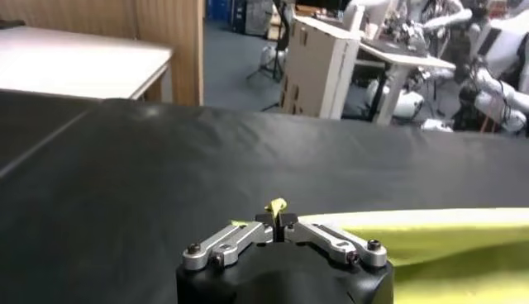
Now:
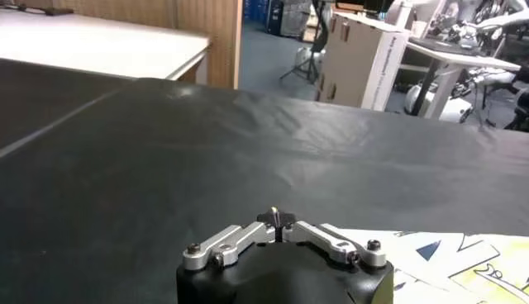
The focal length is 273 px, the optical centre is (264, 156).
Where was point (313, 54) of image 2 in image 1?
[278, 53]
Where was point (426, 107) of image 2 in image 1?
[382, 103]
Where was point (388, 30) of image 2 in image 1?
[341, 38]
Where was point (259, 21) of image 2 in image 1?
[223, 19]
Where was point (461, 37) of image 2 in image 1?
[411, 36]
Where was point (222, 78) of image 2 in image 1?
[187, 89]
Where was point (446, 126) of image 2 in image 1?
[387, 130]
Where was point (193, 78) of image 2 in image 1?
[159, 90]
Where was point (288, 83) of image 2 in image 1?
[255, 83]
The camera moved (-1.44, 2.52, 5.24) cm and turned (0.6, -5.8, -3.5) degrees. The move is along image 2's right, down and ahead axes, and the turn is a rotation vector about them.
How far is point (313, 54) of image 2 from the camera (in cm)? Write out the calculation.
Same point in image 1: (278, 53)
Lens distortion: small
Corrected for the turn = (278, 53) rotated by (-0.6, 5.8, 3.5) degrees = (312, 57)
Shift in y = 57 - 54 = 3 px, too small to triangulate
Depth by eye ~ 336.3 cm
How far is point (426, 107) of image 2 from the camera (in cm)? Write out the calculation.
Same point in image 1: (382, 103)
Lens distortion: small
Corrected for the turn = (382, 103) rotated by (-0.6, 5.8, 3.5) degrees = (419, 112)
Shift in x = 419 - 426 = -7 px, too small to triangulate
Depth by eye ~ 252.2 cm
